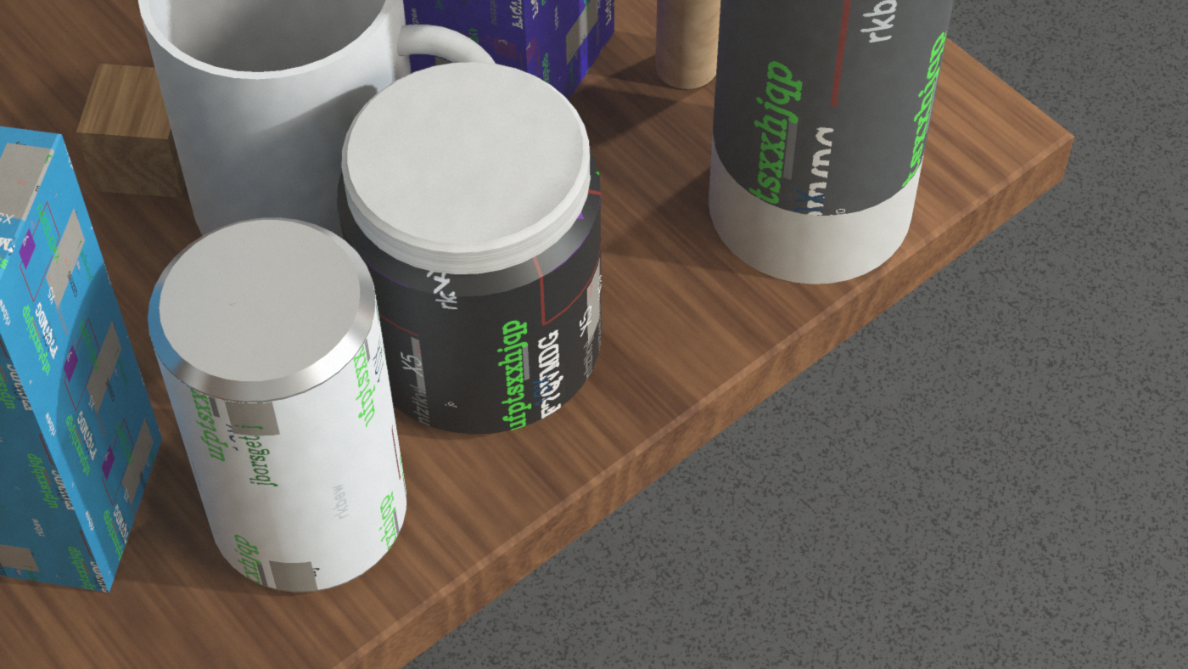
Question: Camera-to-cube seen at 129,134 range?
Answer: About 75.0 centimeters.

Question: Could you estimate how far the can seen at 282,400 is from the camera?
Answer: About 58.4 centimeters.

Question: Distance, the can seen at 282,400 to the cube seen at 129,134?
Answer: About 20.6 centimeters.

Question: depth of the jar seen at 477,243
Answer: About 63.0 centimeters.

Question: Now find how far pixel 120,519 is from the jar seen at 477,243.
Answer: About 15.8 centimeters.

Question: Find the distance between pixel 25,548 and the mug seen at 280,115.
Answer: About 16.2 centimeters.

